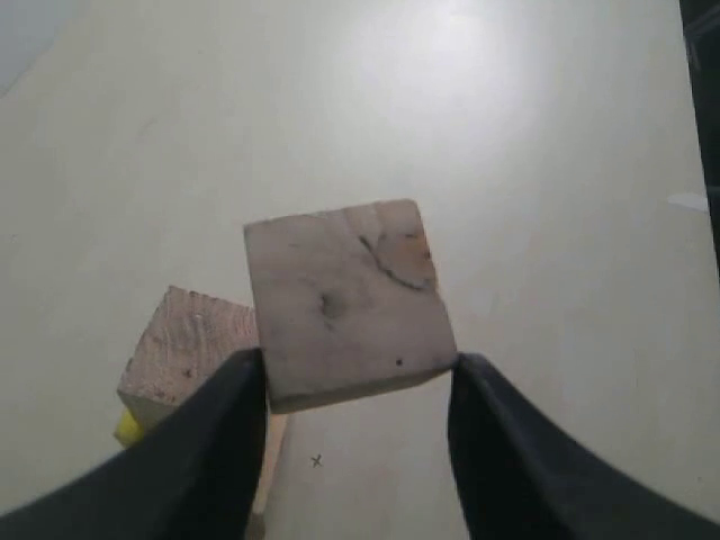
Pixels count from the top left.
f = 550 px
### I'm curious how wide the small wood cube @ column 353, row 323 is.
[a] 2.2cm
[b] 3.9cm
b

